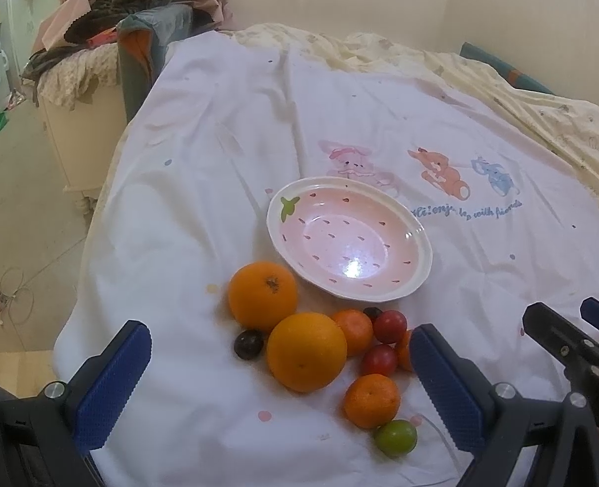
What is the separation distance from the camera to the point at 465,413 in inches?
2.59

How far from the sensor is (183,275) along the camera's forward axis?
0.862ft

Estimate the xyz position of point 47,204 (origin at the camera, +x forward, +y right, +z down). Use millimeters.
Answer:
(917, -1013, -154)

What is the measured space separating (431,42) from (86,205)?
2057mm

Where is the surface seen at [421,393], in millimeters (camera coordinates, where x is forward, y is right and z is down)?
(235, 110, 133)

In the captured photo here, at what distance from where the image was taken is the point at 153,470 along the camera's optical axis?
0.483 ft

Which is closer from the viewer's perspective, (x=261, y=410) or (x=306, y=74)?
(x=261, y=410)

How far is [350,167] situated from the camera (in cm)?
46.6

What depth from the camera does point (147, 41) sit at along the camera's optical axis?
15.29 inches

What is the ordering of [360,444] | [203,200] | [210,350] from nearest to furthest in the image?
1. [360,444]
2. [210,350]
3. [203,200]

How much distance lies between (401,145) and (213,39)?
55.0 centimetres

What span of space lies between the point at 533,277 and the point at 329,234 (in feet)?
1.075

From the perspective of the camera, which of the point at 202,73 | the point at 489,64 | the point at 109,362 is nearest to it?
the point at 109,362

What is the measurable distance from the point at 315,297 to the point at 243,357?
0.095m

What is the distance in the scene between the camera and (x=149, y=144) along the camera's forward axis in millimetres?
390

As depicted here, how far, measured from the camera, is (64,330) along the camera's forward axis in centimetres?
22.3

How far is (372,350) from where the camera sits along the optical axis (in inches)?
9.91

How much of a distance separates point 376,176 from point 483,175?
0.260 metres

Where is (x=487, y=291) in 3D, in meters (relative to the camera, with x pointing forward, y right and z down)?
(0.329, 0.236, 0.061)

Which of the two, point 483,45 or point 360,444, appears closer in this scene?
point 360,444

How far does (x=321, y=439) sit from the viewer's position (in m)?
0.193

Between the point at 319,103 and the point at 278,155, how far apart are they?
0.779 ft

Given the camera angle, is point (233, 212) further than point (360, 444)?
Yes
